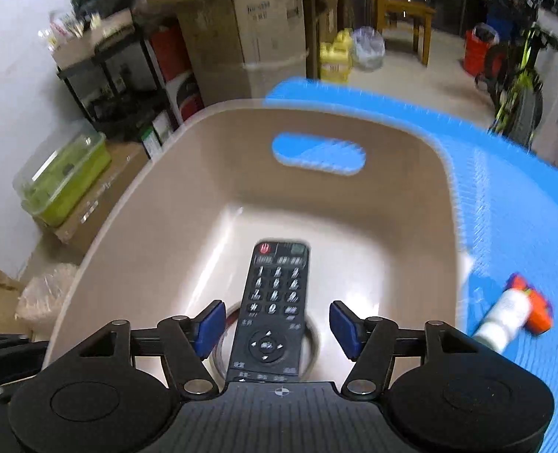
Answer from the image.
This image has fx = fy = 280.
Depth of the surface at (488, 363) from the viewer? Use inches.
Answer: Somewhere near 2.1 inches.
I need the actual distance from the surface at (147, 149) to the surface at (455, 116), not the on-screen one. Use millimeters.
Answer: It's about 1415 millimeters.
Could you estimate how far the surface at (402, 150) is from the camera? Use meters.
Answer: 0.192 meters from the camera.
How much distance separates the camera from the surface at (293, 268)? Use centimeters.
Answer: Depth: 22.3 centimeters.
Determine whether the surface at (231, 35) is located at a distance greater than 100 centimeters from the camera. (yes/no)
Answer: No
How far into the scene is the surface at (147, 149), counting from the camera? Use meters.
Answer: About 0.894 meters from the camera.
